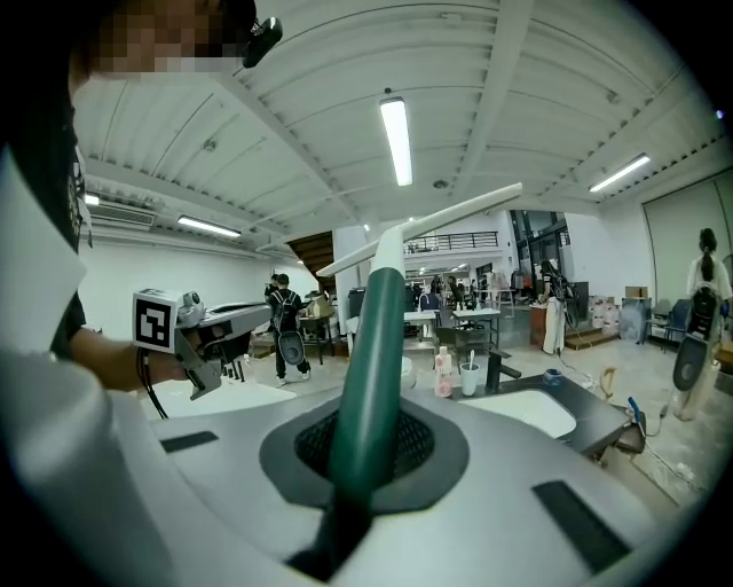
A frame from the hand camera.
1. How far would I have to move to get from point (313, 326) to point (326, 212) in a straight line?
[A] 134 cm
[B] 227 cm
B
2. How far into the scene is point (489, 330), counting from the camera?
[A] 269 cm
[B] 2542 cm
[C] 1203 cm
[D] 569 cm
A
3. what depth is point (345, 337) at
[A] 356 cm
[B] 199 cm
A
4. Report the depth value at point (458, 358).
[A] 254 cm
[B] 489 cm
A
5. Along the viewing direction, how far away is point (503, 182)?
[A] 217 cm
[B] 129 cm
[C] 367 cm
A
